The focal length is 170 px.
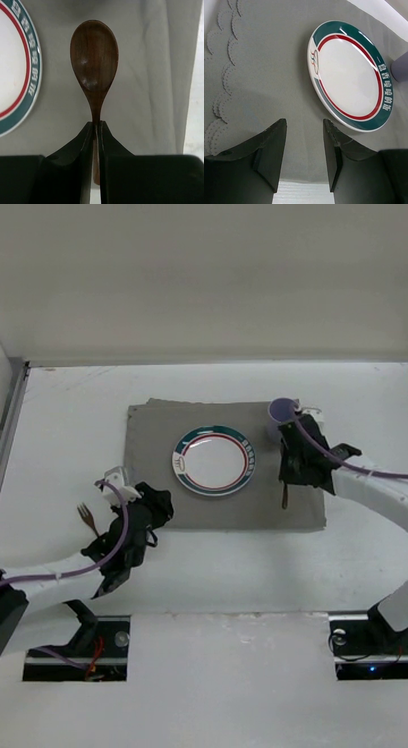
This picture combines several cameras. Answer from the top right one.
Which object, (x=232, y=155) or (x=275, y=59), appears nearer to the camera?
(x=232, y=155)

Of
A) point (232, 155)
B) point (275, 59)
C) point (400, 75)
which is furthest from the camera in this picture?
point (400, 75)

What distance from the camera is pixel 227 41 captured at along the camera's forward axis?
0.192 meters

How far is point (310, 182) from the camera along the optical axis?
209 mm

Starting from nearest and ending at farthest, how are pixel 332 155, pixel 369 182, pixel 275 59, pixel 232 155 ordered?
pixel 369 182
pixel 232 155
pixel 332 155
pixel 275 59

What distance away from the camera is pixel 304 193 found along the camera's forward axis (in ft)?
0.670

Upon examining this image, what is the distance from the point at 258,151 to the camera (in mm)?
78

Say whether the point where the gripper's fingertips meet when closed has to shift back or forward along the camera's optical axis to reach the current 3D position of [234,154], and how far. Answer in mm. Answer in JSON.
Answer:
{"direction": "back", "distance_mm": 78}

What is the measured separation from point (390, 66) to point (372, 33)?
0.293 ft

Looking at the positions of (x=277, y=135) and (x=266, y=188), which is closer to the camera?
(x=266, y=188)

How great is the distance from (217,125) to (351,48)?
0.262 meters

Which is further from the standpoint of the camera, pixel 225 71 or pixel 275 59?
pixel 275 59

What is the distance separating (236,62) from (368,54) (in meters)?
0.254

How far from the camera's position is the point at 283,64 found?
229 millimetres

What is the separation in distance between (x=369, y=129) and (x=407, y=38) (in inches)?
16.35

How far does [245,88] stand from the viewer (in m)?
0.191

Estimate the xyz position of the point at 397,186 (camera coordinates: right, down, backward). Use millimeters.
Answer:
(18, 17, -31)

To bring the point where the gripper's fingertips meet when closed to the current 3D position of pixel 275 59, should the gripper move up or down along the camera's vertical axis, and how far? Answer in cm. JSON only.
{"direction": "up", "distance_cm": 7.5}

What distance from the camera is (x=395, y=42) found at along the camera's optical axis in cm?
41.3

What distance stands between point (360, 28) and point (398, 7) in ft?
1.033

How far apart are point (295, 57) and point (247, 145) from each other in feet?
0.592

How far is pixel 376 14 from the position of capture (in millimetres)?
444

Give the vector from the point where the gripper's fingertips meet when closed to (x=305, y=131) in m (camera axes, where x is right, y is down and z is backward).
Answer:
(-0.001, 0.021, -0.070)

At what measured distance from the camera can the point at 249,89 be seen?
194 millimetres

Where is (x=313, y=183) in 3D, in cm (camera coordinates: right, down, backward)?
(1.0, 10.7, -21.4)

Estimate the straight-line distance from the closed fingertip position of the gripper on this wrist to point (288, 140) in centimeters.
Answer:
6.5

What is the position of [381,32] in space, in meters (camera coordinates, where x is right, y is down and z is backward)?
(0.178, -0.165, -0.387)
